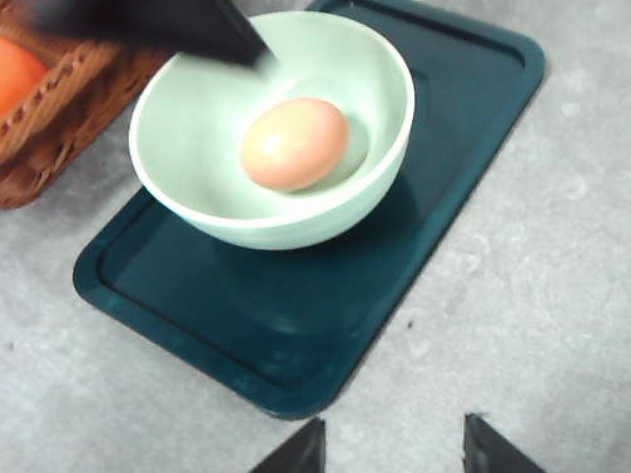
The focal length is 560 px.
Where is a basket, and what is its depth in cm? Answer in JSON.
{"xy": [94, 78], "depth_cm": 31.6}
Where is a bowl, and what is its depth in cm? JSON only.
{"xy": [197, 109], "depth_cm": 29.6}
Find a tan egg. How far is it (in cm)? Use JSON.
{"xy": [297, 143], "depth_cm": 28.2}
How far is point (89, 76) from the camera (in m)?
0.294
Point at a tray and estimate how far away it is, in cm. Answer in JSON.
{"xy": [279, 325], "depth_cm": 28.0}
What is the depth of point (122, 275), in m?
0.302
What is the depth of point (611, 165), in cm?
30.9
